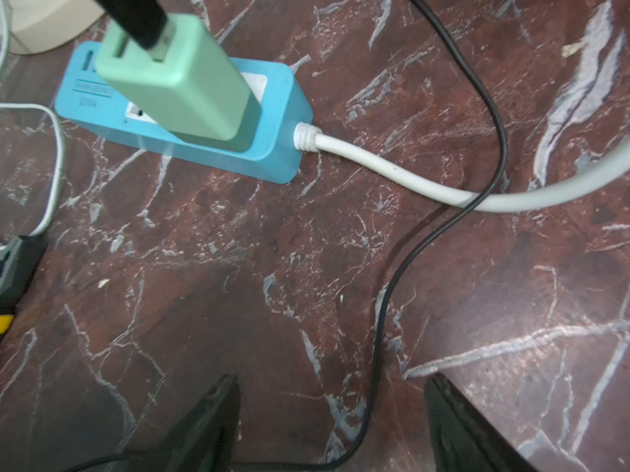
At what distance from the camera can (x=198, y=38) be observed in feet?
0.369

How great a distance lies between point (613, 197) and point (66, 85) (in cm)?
35.9

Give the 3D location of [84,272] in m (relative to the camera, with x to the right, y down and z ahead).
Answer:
(-0.181, 0.027, 0.221)

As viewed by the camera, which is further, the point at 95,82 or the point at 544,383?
the point at 95,82

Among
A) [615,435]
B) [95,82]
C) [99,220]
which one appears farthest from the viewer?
[99,220]

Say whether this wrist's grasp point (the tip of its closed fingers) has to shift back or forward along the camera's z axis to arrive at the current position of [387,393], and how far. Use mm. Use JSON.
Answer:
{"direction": "forward", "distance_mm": 55}

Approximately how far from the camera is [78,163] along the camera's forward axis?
24.2cm

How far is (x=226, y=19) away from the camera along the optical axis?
0.743 feet

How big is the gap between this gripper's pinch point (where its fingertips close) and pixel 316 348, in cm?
7.1

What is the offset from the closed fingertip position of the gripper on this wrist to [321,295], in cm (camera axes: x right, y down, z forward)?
(-0.2, -1.5, 7.3)

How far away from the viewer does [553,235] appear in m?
0.139

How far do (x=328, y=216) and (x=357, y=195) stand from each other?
0.90 inches

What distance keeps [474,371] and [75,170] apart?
33.4 centimetres

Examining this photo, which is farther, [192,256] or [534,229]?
[192,256]

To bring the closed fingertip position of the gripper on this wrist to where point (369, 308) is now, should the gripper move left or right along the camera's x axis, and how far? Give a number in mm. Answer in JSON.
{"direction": "right", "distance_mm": 28}

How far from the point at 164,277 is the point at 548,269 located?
246mm

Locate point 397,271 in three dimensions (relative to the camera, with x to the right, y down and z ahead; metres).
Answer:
(0.049, 0.020, 0.152)

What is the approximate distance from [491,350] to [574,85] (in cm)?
15.4

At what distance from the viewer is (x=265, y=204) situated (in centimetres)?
18.8

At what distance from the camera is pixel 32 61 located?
0.286 metres

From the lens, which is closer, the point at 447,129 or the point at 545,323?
the point at 545,323

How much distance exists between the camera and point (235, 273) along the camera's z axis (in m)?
0.186

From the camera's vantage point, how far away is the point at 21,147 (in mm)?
267

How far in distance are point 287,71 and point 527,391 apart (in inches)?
8.34

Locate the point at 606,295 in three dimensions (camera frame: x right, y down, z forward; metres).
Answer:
(0.153, 0.029, 0.129)

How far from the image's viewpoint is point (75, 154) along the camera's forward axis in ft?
0.802

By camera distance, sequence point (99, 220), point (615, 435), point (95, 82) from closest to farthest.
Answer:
point (615, 435) → point (95, 82) → point (99, 220)
